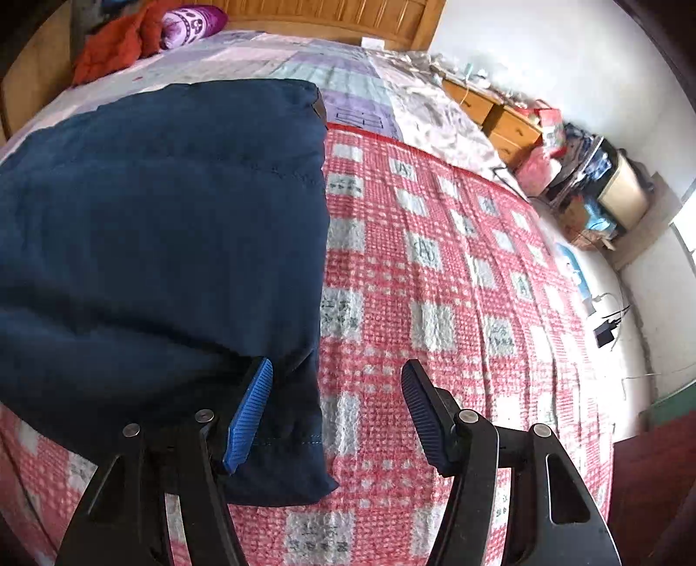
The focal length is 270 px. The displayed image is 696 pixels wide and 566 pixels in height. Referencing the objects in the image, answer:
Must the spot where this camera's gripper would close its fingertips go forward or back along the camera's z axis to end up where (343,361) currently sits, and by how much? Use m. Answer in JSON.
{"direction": "forward", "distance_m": 0.044}

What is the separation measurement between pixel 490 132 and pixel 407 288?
1.764m

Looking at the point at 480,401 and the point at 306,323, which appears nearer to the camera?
the point at 306,323

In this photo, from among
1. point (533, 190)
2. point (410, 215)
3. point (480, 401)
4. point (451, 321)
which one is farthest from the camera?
point (533, 190)

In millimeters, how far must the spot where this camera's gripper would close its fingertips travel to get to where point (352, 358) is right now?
48

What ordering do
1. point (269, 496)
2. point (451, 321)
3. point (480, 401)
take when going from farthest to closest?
point (451, 321) → point (480, 401) → point (269, 496)

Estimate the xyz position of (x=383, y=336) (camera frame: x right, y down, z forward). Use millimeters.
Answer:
(30, 32, 190)

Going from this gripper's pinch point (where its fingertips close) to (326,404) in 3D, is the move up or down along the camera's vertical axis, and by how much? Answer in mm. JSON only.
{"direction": "down", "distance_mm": 33}

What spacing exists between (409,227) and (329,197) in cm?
8.9

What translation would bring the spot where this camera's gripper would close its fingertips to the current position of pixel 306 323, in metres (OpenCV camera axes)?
(-0.019, -0.021, 0.001)

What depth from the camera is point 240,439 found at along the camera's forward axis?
71mm

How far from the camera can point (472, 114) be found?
4.028ft

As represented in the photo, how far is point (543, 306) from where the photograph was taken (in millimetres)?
272

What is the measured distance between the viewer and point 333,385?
0.164 m

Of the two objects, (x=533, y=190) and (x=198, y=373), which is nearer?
(x=198, y=373)

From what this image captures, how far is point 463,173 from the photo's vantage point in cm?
39.7

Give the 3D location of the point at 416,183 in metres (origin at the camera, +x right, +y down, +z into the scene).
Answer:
(0.100, -0.146, 0.327)

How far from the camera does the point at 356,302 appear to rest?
200 millimetres

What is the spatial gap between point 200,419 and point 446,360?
17.7 centimetres

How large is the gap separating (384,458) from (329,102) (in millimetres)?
550

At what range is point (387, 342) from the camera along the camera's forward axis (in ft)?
0.619

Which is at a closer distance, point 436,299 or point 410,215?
point 436,299

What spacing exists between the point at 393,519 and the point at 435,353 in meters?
0.126

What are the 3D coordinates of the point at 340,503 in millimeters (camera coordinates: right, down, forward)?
(0, 126, 124)

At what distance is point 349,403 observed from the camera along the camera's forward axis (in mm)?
159

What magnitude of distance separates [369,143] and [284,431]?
1.247 feet

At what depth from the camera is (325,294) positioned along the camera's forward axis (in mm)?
198
